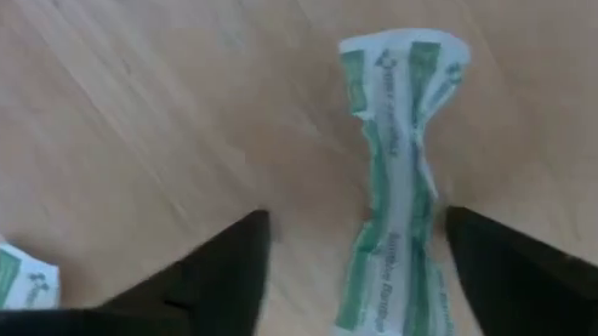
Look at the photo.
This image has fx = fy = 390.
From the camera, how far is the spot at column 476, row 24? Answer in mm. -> 85 millimetres.
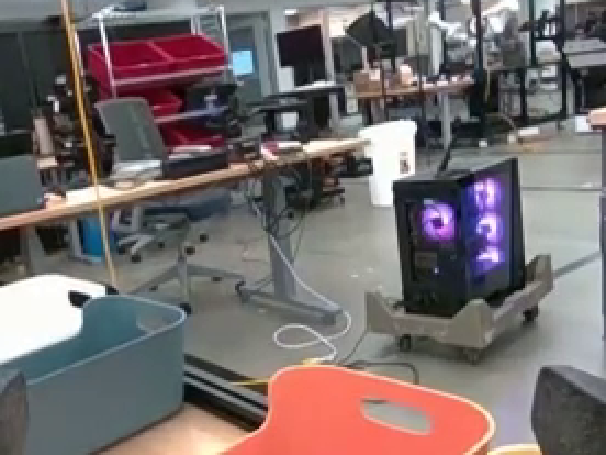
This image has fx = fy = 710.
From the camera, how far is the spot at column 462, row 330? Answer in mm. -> 2390 millimetres.
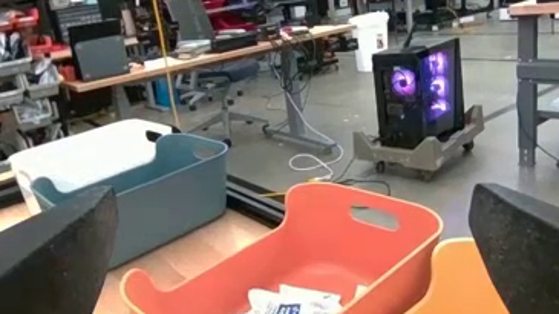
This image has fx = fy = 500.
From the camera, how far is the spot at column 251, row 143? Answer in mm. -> 3289 millimetres.
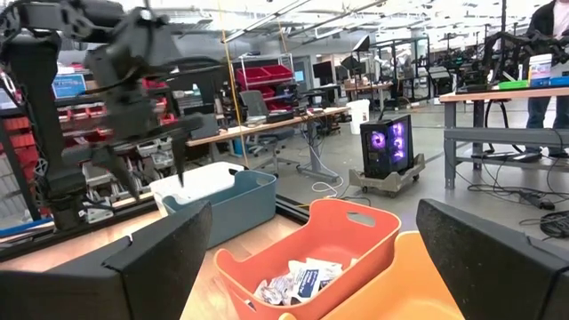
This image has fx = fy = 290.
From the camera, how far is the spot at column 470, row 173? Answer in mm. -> 2504 millimetres.
